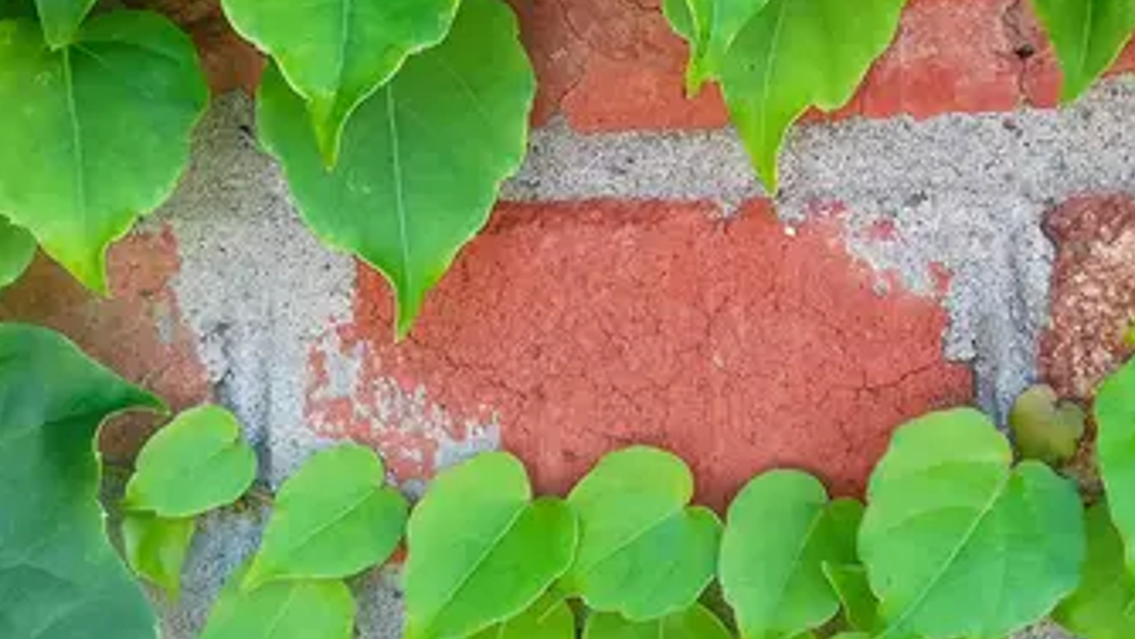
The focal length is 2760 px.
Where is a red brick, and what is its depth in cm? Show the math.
Location: (647, 351)
Edges: (314, 365), (939, 344)
Size in the image = sqrt((939 - 314)**2 + (365 - 344)**2) = 625 px
Actual size ~ 10.6 cm
Distance = focal length * actual size / size in the image = 2760 * 10.6 / 625 = 46.8 cm
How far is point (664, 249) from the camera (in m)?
0.465
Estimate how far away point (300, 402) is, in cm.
47.8
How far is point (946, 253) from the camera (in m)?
0.456
